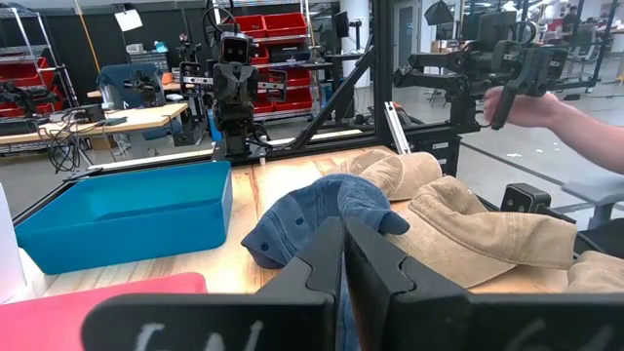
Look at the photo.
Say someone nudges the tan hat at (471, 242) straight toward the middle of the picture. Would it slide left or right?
left
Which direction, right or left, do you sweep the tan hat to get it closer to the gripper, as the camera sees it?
left
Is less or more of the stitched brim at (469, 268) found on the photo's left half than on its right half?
less
